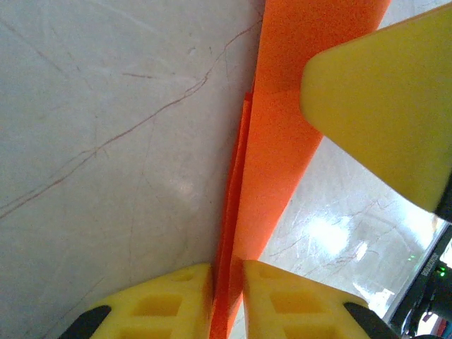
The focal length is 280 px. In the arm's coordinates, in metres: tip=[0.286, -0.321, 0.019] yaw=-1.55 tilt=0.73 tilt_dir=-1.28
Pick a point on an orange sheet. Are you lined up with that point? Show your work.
Orange sheet: pixel (277, 144)
Spot straight below the gripper: (224, 275)
Offset right in the picture ≈ 0.018 m
Offset up in the picture ≈ 0.044 m
Picture right, in the arm's axes = (cos(yaw), sin(yaw)) = (cos(-1.55), sin(-1.55)) = (0.021, -1.000)
Picture up, in the arm's axes = (-sin(yaw), cos(yaw)) = (1.000, 0.021)
Move = offset right * picture right + offset up * picture up = 0.018 * (0.021, -1.000) + 0.044 * (1.000, 0.021) = (0.044, -0.017) m
Target = tip + move = (0.286, -0.321) + (0.044, -0.017) = (0.330, -0.338) m
Distance to move = sqrt(0.044^2 + (-0.017)^2) = 0.047 m
Lined up (within 0.02 m)? 0.047 >= 0.02, so no
